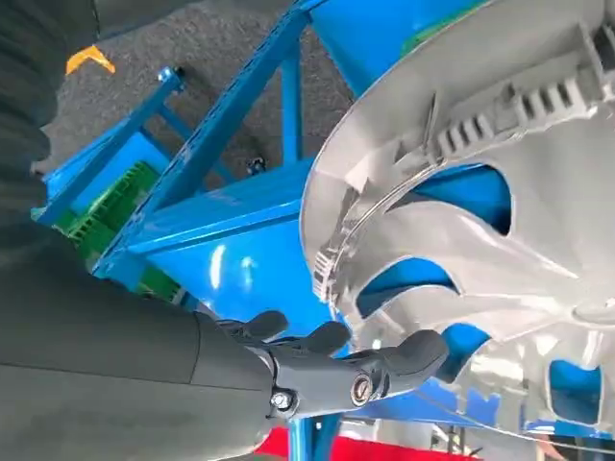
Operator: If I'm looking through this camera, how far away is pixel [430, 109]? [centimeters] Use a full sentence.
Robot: The distance between the lens and pixel [430, 109] is 17.0cm.
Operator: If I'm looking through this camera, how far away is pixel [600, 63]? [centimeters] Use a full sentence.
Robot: The distance between the lens and pixel [600, 63] is 12.2cm.
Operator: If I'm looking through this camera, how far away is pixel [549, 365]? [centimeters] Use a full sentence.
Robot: The distance between the lens and pixel [549, 365] is 32.2cm.
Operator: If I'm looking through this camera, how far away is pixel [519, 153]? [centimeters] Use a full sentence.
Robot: The distance between the lens and pixel [519, 153] is 18.5cm.
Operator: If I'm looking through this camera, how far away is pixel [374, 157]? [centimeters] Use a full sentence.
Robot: The distance between the lens and pixel [374, 157] is 20.1cm.
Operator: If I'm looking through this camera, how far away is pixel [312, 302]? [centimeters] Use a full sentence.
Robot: The distance between the lens and pixel [312, 302] is 37.4cm.
